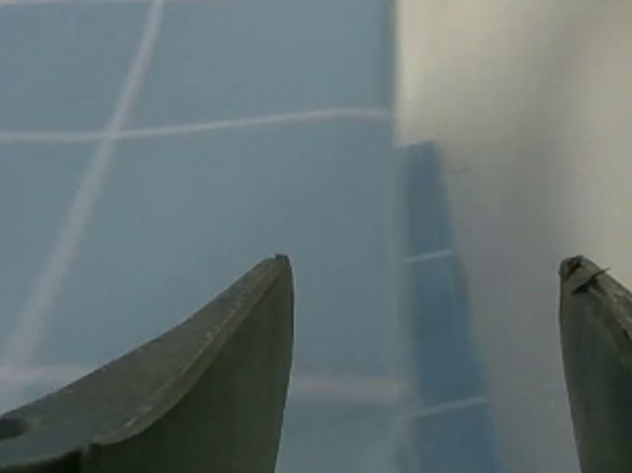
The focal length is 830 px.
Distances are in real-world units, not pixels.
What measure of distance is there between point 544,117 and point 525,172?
30 mm

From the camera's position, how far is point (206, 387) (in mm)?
94

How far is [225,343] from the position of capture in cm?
10.5

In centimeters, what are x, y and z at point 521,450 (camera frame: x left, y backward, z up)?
(-10.7, -42.8, -11.2)

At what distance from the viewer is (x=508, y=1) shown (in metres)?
0.389

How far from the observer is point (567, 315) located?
0.438 feet

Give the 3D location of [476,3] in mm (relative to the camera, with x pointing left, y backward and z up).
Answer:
(-81, -407, 119)

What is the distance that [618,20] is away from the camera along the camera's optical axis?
13.26 inches

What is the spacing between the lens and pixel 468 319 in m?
0.447

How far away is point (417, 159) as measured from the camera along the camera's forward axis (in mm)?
460

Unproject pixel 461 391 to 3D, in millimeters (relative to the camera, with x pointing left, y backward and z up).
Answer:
(-79, -445, -83)

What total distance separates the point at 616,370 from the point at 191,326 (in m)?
0.054

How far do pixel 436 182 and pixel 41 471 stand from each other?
1.329 feet

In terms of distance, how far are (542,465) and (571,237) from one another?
0.403 ft

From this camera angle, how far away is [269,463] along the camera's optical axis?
0.128 metres

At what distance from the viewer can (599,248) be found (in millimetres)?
365
